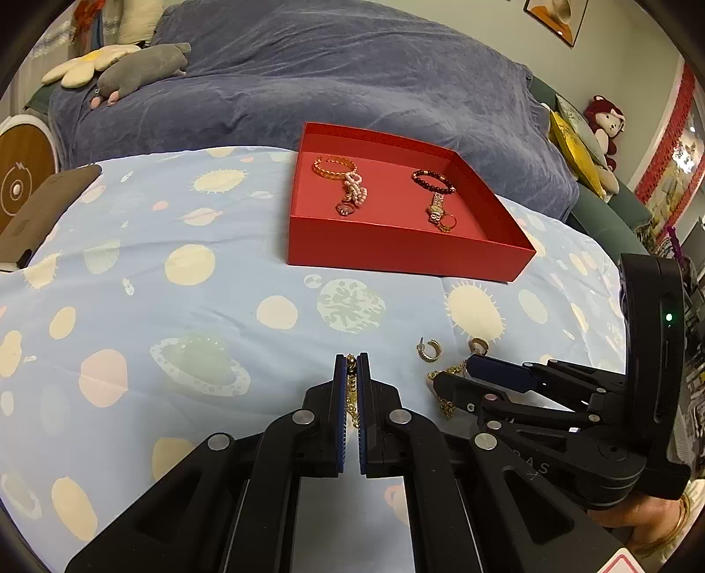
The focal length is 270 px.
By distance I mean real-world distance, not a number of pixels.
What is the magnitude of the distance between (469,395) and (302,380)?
0.337 ft

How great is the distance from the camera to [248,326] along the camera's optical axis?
6.93 inches

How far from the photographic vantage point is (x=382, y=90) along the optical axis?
0.802m

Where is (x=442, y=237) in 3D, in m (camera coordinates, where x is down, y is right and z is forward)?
(-0.047, 0.071, 0.209)

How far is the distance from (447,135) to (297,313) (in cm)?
82.6

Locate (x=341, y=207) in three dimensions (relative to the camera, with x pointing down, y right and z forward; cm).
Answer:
(-9.5, -1.3, 28.2)

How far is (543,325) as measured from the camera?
0.820 feet

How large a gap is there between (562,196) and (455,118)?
582 millimetres

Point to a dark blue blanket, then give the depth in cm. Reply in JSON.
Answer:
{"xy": [330, 74], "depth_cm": 79.2}

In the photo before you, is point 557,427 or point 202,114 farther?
point 202,114

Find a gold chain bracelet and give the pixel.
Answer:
(351, 392)

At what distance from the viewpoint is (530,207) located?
88.7cm

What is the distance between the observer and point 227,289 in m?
0.189

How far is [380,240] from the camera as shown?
207 millimetres

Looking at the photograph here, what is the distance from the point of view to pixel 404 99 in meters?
0.777

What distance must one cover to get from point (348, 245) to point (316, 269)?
0.035 meters

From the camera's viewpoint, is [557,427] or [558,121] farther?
[558,121]

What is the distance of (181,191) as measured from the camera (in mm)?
249

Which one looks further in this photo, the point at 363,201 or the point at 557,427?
the point at 363,201
